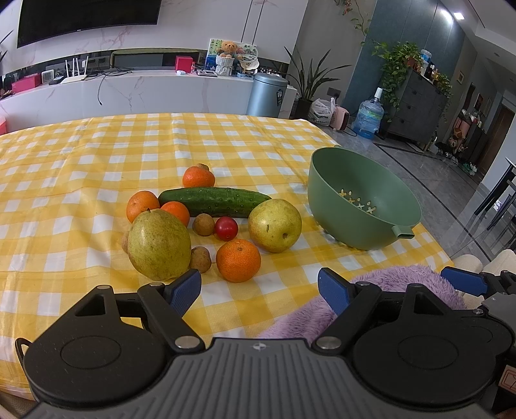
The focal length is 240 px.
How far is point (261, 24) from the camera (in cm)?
150.4
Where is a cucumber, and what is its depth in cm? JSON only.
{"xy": [214, 201], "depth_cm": 30.1}
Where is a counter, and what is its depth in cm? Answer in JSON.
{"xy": [81, 161], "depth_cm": 34.6}
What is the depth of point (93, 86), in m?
1.180
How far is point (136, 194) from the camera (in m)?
0.259
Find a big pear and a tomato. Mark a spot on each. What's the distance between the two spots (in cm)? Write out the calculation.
Big pear: at (158, 245), depth: about 19.4 cm
Tomato: at (226, 228), depth: about 27.0 cm
Difference in the image plane: about 5.1 cm
Depth difference = 27.0 - 19.4 = 7.6 cm
Straight-line distance = sqrt(difference in the image plane^2 + depth difference^2) = sqrt(5.1^2 + 7.6^2) = 9.2 cm
